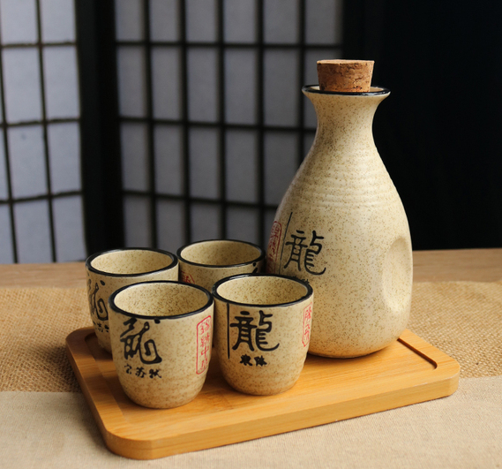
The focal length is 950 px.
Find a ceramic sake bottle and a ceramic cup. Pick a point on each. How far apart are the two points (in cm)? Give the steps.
Ceramic sake bottle: at (346, 230), depth ≈ 49.5 cm
Ceramic cup: at (161, 341), depth ≈ 45.2 cm
Difference across the image ≈ 10.7 cm
Depth difference = 49.5 - 45.2 = 4.3 cm
Total distance = √(difference across the image² + depth difference²) = √(10.7² + 4.3²) = 11.5 cm
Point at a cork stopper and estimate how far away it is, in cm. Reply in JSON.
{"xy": [345, 75], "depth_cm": 49.2}
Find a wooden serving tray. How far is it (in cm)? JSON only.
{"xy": [254, 412], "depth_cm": 46.7}
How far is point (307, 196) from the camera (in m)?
0.506
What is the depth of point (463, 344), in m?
0.572
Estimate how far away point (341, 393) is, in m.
0.485
